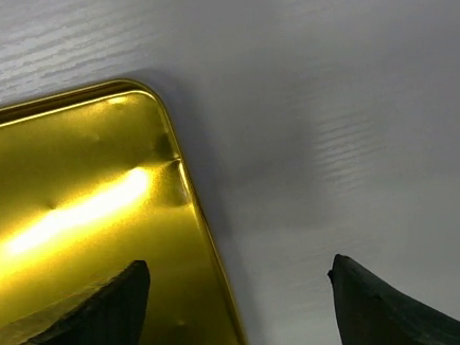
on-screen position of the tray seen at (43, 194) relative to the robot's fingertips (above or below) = above
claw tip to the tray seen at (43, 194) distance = 88 millimetres
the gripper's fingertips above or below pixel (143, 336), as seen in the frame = above
